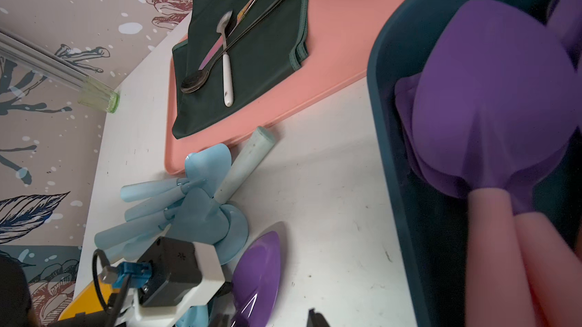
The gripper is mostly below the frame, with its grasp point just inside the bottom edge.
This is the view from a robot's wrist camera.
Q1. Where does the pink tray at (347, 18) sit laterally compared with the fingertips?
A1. 8.5cm to the right

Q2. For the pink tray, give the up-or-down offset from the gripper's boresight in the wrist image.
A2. 13.3cm up

